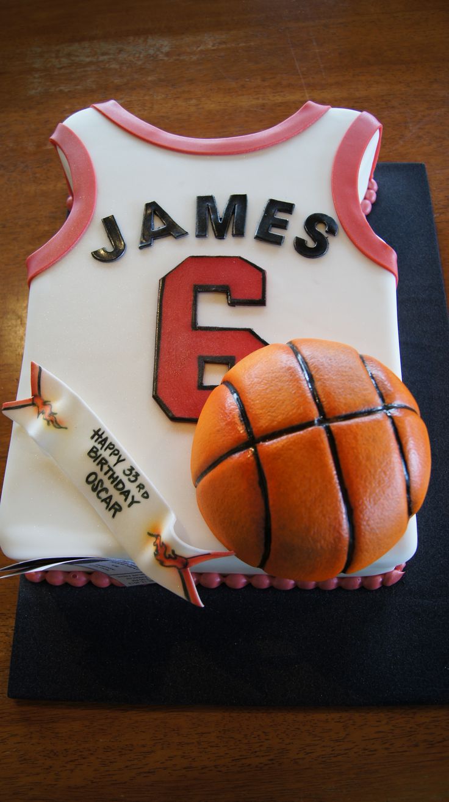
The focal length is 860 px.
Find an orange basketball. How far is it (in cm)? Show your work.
Position in the image: (309, 459)
Endpoints: (266, 570), (352, 349)
Span in pixels = sqrt((352 - 266)^2 + (570 - 349)^2) = 237 px
Real span: about 15.1 cm
Distance = focal length * real span / span in pixels = 860 * 15.1 / 237 = 54.8 cm
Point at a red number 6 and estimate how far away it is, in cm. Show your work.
Position in the image: (199, 339)
Endpoints: (168, 414), (227, 256)
Span in pixels = sqrt((227 - 168)^2 + (414 - 256)^2) = 169 px
Real span: about 13.1 cm
Distance = focal length * real span / span in pixels = 860 * 13.1 / 169 = 66.7 cm
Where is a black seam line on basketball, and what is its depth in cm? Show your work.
Position in the image: (334, 456)
Endpoints: (290, 341), (348, 569)
Span in pixels = sqrt((348 - 290)^2 + (569 - 341)^2) = 235 px
Real span: about 14.8 cm
Distance = focal length * real span / span in pixels = 860 * 14.8 / 235 = 54.2 cm
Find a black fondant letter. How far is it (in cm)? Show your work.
Position in the image: (224, 220)
Endpoints: (196, 217), (245, 215)
Span in pixels = sqrt((245 - 196)^2 + (217 - 215)^2) = 49 px
Real span: about 4.0 cm
Distance = focal length * real span / span in pixels = 860 * 4.0 / 49 = 70.2 cm
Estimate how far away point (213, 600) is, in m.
0.701
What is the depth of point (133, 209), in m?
0.698
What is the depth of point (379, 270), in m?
0.674
